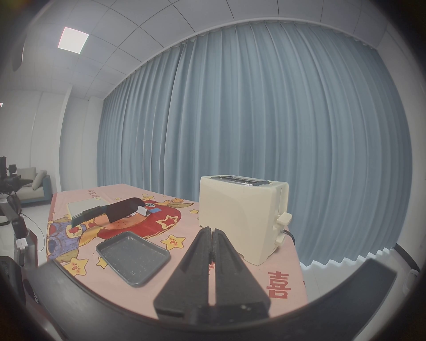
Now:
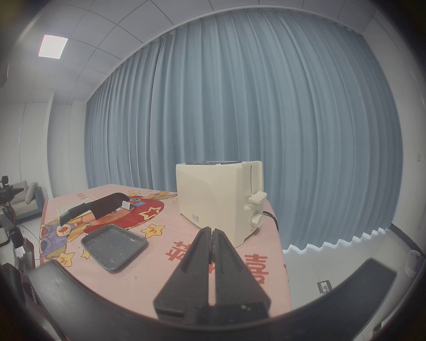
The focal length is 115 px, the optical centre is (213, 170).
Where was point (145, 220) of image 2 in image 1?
[163, 229]
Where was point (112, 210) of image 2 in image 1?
[127, 214]
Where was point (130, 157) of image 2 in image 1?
[143, 159]
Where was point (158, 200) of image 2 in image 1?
[174, 207]
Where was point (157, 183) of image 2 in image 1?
[168, 187]
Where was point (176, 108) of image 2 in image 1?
[194, 115]
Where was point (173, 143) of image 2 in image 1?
[189, 149]
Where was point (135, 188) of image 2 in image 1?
[148, 191]
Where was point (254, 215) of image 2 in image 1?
[279, 234]
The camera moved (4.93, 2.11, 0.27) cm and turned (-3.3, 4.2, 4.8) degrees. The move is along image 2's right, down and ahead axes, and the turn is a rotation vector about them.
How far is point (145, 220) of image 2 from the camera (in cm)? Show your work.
Same point in image 1: (163, 229)
Lens distortion: too large to triangulate
Depth ~ 29.8 cm
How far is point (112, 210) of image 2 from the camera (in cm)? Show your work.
Same point in image 1: (127, 214)
Lens distortion: too large to triangulate
Depth ~ 32.4 cm
